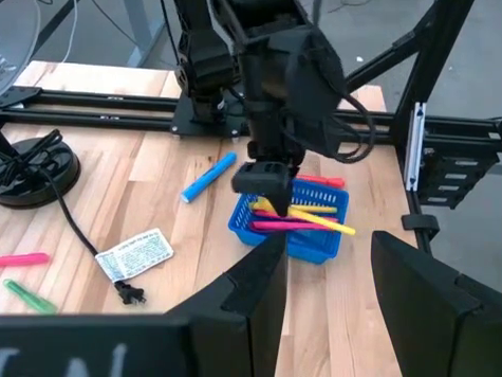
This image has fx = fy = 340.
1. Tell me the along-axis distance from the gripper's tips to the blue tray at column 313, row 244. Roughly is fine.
0.36 m ahead.
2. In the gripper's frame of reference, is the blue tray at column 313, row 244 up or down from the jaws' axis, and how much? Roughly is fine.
Move 0.19 m down.
